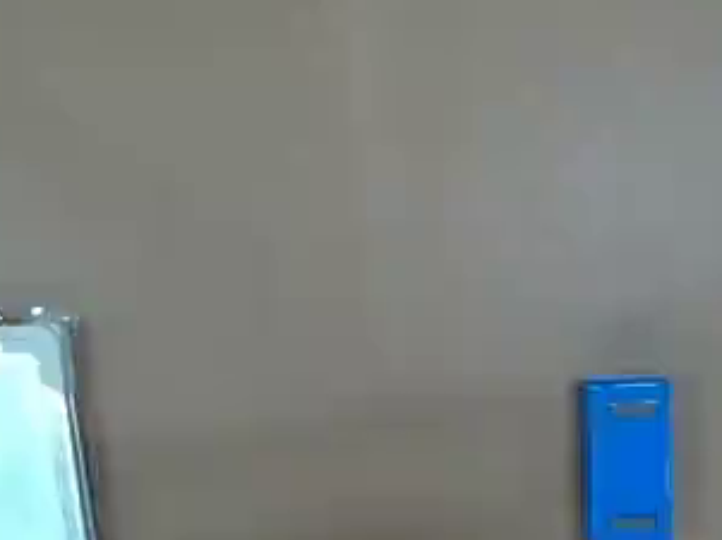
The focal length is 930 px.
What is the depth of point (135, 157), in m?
0.601
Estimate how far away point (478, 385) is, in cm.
61.1
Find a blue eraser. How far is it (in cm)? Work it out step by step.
Pixel: (622, 411)
Edges: (583, 464), (669, 462)
Size in pixels = √((669 − 583)² + (464 − 462)²) = 86 px
True size ≈ 5.4 cm
Distance from the camera = focal length × true size ÷ size in pixels = 930 × 5.4 ÷ 86 = 58.4 cm
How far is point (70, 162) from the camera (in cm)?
60.3
